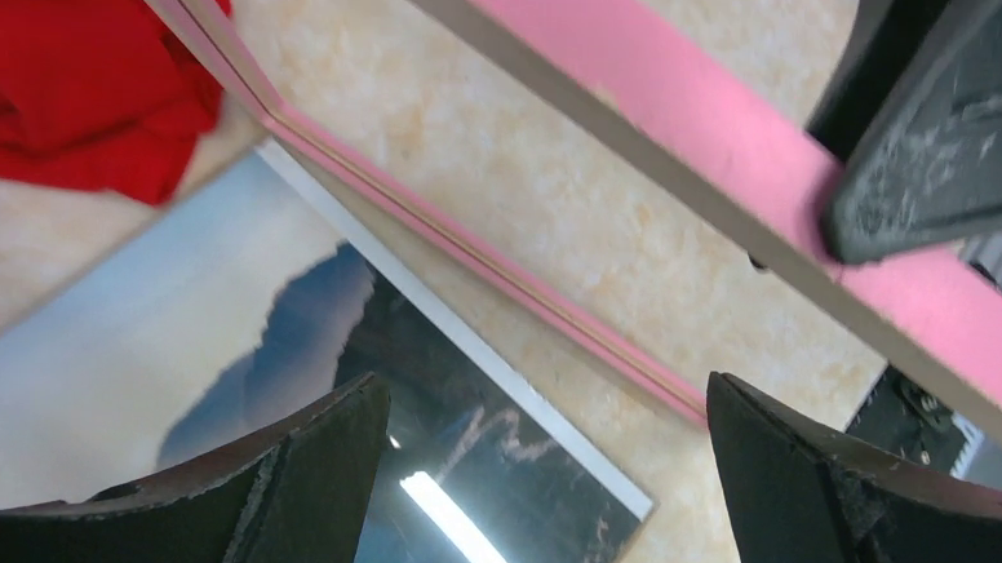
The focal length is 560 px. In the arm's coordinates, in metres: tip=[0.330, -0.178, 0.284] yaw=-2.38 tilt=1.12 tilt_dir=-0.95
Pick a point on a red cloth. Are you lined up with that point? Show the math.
Red cloth: at (103, 96)
Spot straight below the gripper: (434, 413)
Offset right in the picture ≈ -0.199 m
Offset up in the picture ≈ 0.165 m
Picture right, in the arm's axes = (cos(yaw), sin(yaw)) = (cos(-2.38), sin(-2.38)) = (-0.724, -0.690)
Picture up, in the arm's axes = (-sin(yaw), cos(yaw)) = (0.690, -0.724)
Move = offset right · picture right + offset up · picture up = -0.199 · (-0.724, -0.690) + 0.165 · (0.690, -0.724) = (0.258, 0.018) m
Goal = tip + move = (0.330, -0.178) + (0.258, 0.018) = (0.588, -0.160) m
Distance to move = √(0.258² + 0.018²) = 0.259 m
Lined up (within 0.02 m)? 0.259 ≥ 0.02, so no
